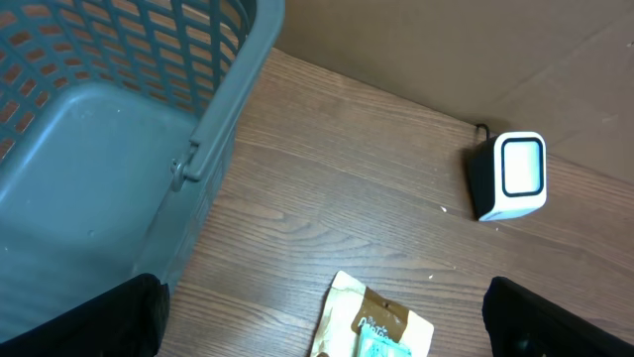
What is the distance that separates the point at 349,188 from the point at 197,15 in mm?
299

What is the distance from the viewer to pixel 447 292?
0.466m

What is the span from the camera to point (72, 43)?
348 mm

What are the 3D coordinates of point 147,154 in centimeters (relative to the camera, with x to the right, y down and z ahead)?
(-22.5, -3.3, 42.0)

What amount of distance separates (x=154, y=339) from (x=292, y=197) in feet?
1.211

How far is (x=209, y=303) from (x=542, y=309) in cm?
39.9

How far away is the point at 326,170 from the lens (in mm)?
486

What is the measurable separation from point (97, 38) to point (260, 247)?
0.301m

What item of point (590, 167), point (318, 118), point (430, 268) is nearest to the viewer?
point (430, 268)

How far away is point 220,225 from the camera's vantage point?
431 millimetres

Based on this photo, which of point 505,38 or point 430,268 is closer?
point 505,38

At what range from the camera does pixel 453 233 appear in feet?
1.624

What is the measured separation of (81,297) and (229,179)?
0.215 metres

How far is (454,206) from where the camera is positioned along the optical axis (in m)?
0.509

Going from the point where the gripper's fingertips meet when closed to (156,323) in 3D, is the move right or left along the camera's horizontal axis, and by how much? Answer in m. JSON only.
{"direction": "left", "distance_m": 0.048}

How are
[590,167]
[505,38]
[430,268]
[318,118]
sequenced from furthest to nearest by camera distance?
[590,167] > [318,118] > [430,268] > [505,38]

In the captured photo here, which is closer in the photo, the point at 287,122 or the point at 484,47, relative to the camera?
the point at 484,47

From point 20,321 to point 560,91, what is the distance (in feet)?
2.367

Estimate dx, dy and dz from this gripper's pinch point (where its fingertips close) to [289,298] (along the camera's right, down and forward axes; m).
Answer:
(-0.037, 0.122, 0.326)

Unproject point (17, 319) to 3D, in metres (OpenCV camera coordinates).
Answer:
(-0.320, 0.149, 0.339)

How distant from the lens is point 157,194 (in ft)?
1.343

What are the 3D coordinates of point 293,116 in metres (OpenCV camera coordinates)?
(-0.039, -0.098, 0.502)

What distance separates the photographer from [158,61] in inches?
13.37

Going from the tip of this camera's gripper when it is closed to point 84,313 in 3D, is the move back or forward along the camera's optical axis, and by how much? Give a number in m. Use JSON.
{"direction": "back", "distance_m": 0.025}

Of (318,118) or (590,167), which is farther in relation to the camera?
(590,167)

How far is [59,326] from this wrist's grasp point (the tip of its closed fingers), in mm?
60

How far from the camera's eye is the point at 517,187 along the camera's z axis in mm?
461
